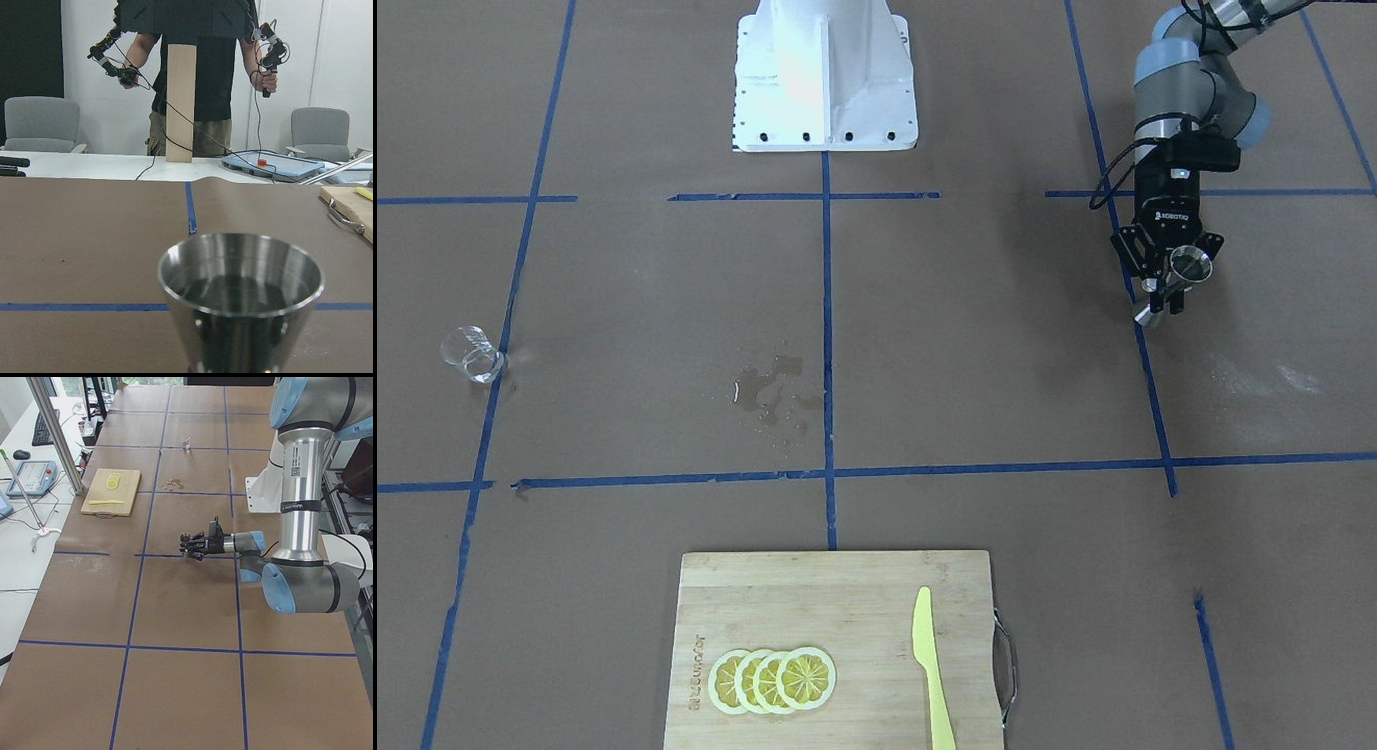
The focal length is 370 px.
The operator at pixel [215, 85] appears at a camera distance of 1.56 m.
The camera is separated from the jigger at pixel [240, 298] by 0.24 m.
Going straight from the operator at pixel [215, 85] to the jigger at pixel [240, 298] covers 1.42 m.
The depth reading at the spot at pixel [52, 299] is 0.33 m.
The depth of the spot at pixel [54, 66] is 2.30 m.
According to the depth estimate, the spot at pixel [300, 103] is 2.58 m from the camera.
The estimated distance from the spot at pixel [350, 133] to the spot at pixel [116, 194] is 2.47 m.
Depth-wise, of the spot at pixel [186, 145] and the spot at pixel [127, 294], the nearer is the spot at pixel [127, 294].
